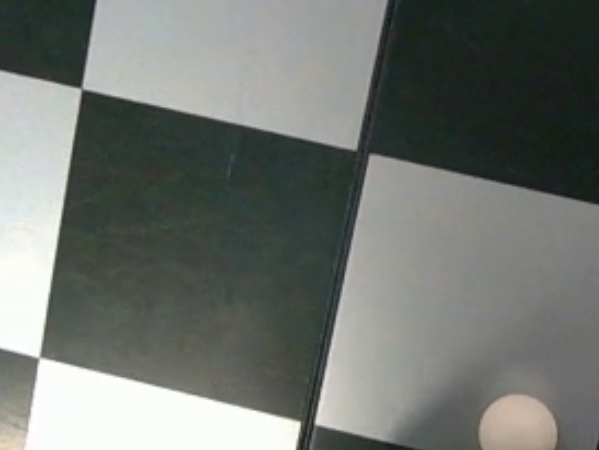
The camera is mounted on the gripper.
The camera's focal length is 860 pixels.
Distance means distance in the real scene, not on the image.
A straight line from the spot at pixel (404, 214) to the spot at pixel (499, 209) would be 0.4 inches long.
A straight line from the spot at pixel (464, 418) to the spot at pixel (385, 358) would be 0.4 inches long.
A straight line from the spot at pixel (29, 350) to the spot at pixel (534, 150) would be 2.4 inches long.
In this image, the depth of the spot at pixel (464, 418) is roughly 3.7 inches.
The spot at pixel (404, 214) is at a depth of 3.7 inches.
